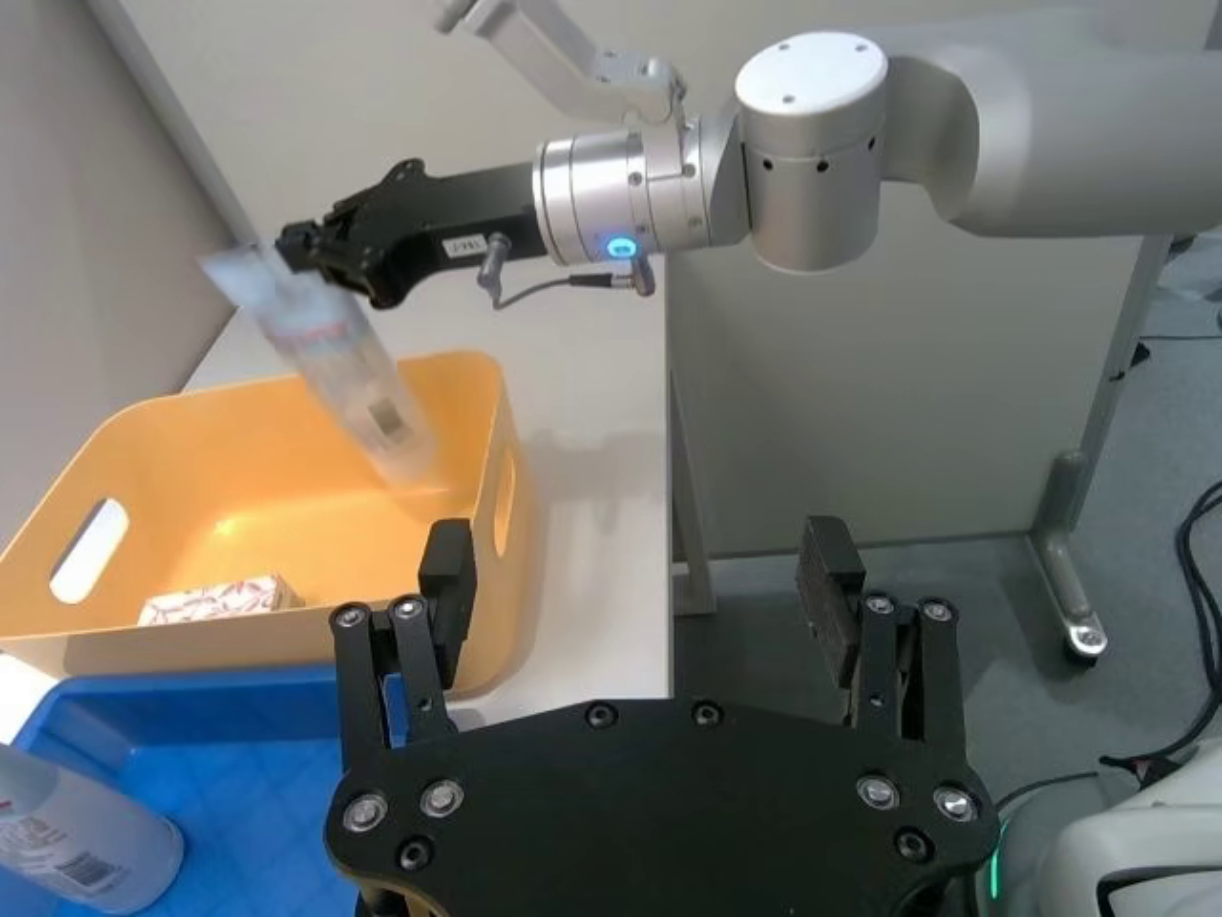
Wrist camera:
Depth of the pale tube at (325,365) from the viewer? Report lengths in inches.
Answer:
15.9 inches.
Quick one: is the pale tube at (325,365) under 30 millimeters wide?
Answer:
No.
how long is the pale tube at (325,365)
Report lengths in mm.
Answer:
161 millimeters.
